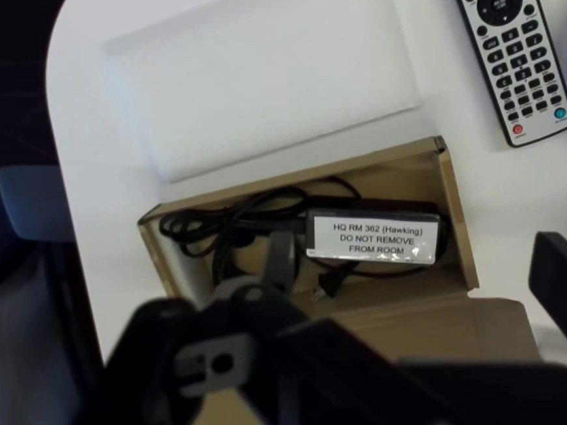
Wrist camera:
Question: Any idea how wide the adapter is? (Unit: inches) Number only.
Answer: 2.0

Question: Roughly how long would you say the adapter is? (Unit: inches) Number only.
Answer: 4.3

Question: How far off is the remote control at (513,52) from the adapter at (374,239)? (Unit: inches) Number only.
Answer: 6.8

